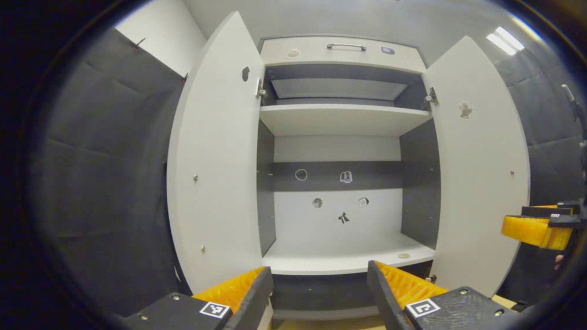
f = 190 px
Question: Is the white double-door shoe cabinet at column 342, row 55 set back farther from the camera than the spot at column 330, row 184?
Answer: nope

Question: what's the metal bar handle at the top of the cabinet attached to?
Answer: the white front panel

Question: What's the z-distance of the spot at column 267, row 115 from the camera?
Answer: 55.3 cm

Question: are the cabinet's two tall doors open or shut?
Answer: Both doors are wide open.

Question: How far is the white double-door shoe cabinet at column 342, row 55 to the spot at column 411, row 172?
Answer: 55.4 cm

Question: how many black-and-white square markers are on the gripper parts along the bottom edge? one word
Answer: Two

